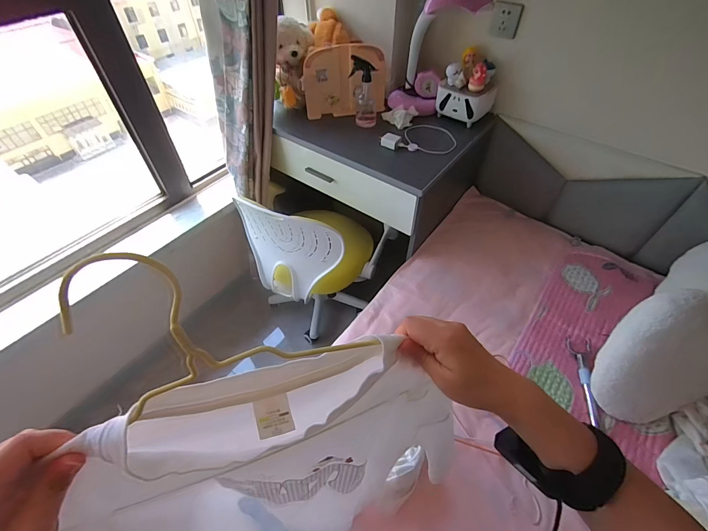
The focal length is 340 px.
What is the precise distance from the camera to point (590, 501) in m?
0.278

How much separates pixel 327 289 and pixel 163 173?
72.7cm

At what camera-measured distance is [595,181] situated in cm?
114.0

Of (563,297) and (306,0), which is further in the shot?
(306,0)

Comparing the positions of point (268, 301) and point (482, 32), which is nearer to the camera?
point (482, 32)

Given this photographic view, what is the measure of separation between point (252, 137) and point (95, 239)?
61.3 centimetres

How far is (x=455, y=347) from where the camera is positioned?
0.960ft

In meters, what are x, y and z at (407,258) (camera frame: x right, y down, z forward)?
(0.183, -0.025, 1.163)

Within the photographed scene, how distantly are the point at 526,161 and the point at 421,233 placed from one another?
0.586 metres

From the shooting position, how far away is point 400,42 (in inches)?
43.90

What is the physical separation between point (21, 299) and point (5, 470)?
111.3 centimetres

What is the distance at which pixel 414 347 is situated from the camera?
31.1 cm

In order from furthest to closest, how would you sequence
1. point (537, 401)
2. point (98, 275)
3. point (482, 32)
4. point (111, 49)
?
point (98, 275) → point (482, 32) → point (111, 49) → point (537, 401)

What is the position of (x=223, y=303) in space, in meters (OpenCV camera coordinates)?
(-0.585, 0.170, 1.526)

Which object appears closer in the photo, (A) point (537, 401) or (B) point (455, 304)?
(A) point (537, 401)

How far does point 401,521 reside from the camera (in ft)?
2.286

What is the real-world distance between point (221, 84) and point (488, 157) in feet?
3.518

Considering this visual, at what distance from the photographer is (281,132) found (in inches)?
46.20

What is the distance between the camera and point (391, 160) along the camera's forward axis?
40.89 inches

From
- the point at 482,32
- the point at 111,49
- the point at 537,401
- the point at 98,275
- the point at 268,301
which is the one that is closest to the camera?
the point at 537,401

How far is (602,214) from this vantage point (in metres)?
1.164

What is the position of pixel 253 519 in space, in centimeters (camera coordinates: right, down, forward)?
(-21.9, 55.3, 74.3)

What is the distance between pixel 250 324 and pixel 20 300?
77.5 cm
